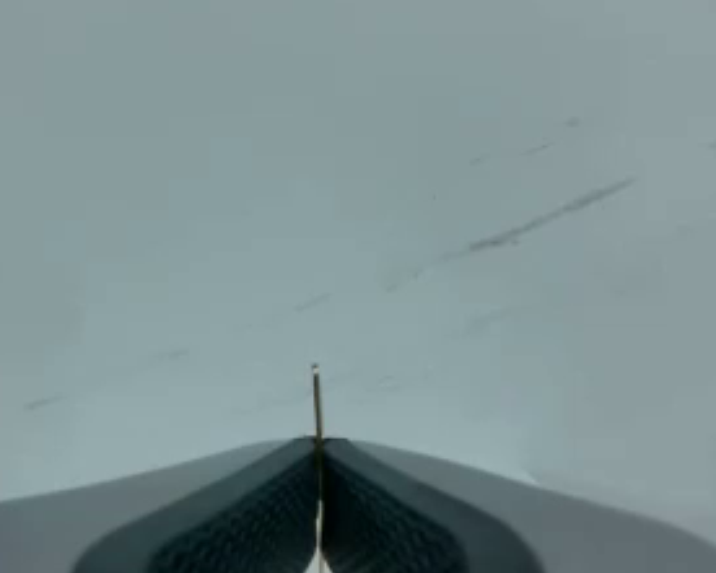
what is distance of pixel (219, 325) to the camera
approximately 51.4 centimeters
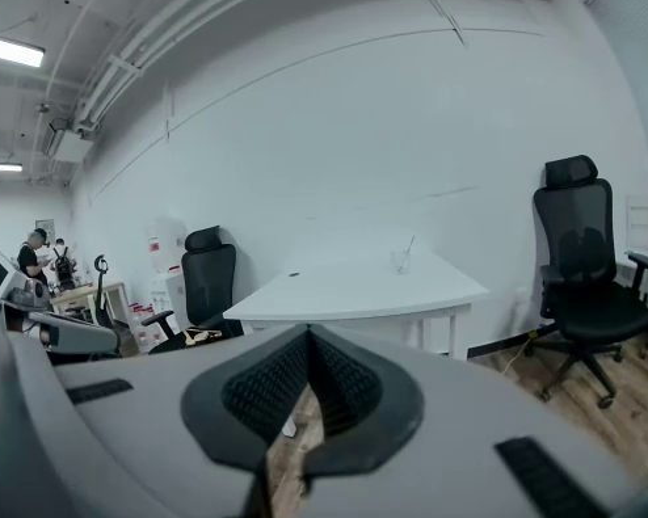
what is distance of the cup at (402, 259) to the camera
approximately 82.7 centimeters
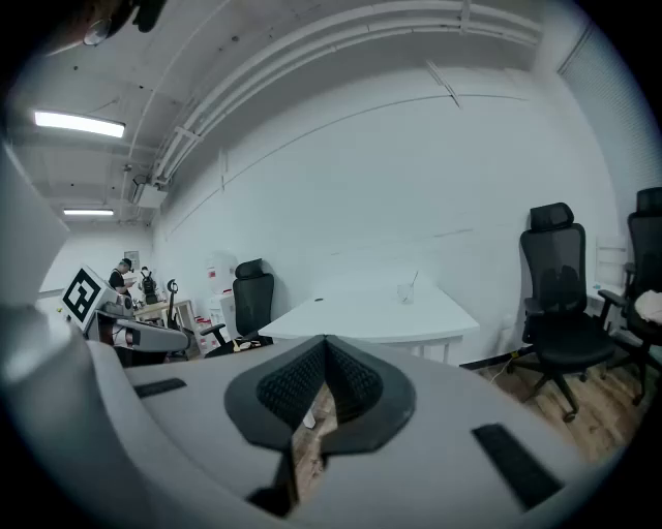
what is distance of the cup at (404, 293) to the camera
approximately 73.8 centimeters
